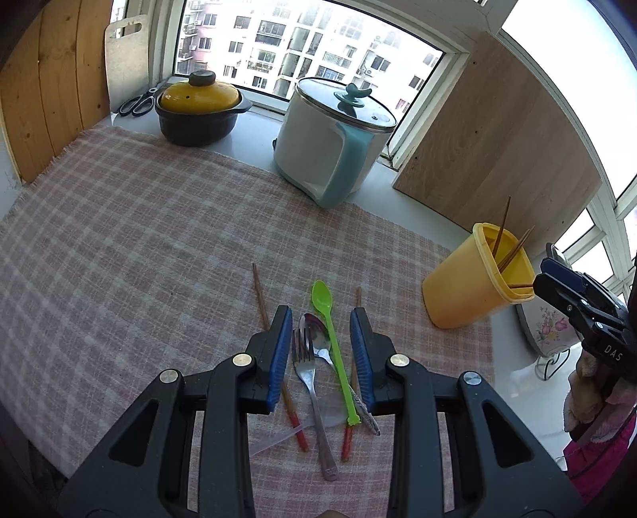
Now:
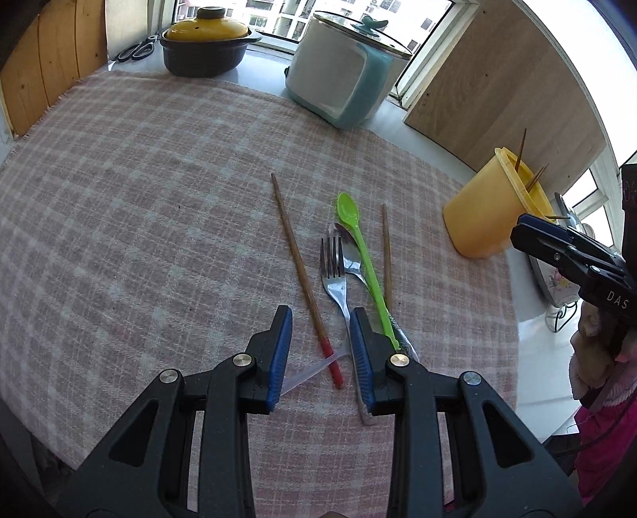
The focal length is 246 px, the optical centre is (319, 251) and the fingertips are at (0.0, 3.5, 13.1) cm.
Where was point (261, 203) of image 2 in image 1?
[242, 293]
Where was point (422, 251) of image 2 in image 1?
[394, 330]
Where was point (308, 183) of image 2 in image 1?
[287, 270]
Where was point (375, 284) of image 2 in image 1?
[341, 368]
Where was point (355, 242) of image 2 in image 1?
[326, 329]
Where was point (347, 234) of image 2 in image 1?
[318, 324]
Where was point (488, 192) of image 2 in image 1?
[465, 269]
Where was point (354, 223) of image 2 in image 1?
[327, 311]
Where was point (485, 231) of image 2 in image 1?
[464, 303]
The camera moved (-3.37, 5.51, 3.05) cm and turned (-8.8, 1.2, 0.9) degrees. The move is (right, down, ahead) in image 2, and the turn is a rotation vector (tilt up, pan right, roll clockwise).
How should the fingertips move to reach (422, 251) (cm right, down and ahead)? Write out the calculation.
Same point in image 1: (394, 330)
Lens distortion: too large to triangulate
Estimated depth ~ 29.1 cm
Right of the camera ~ 12.9 cm
Down from the camera ~ 0.0 cm
From the fingertips = (right, down, depth) - fingertips = (12.9, 0.0, 29.1) - (0.0, 3.5, 13.1) = (12.9, -3.5, 16.0) cm
Would closing now pinch that exact spot? no
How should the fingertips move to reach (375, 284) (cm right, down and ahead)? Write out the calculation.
Same point in image 1: (341, 368)
Lens distortion: too large to triangulate
Estimated depth ~ 22.9 cm
Right of the camera ~ 5.4 cm
Down from the camera ~ 3.1 cm
From the fingertips = (right, down, depth) - fingertips = (5.4, 3.1, 22.9) - (0.0, 3.5, 13.1) = (5.4, -0.4, 9.8) cm
Would closing now pinch that exact spot? no
